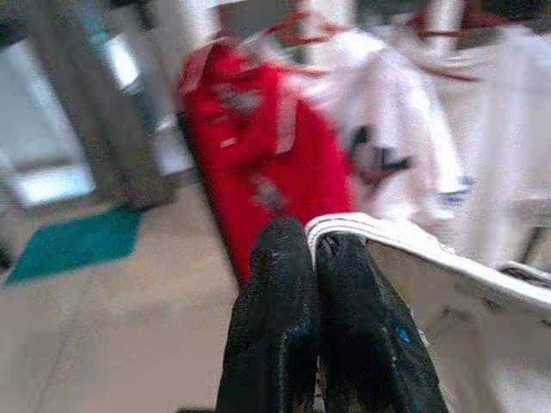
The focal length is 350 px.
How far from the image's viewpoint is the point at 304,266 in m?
0.070

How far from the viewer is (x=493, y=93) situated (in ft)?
1.517

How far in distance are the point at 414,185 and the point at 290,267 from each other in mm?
401

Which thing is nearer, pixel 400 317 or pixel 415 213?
pixel 400 317

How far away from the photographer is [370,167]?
45.3 centimetres

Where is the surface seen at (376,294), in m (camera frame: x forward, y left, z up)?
(0.064, -0.018, -0.017)

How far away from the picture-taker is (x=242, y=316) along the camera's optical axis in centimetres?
6.4

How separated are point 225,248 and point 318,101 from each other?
358mm

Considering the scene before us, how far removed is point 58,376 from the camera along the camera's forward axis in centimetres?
99.5

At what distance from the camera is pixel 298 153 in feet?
1.477

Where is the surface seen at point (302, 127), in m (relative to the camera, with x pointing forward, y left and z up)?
(0.424, -0.029, 0.093)

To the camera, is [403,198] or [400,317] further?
[403,198]

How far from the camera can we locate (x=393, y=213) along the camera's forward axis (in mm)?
459

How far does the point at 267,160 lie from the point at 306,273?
1.445ft

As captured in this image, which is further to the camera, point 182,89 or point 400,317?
point 182,89

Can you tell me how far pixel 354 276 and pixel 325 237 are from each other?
20mm

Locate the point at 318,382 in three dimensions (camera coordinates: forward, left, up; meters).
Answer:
(0.073, -0.008, -0.037)

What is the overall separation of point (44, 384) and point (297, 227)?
1227 millimetres

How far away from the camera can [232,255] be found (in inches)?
27.59

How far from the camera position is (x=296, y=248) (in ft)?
0.249

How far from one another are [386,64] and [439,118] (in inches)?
3.34
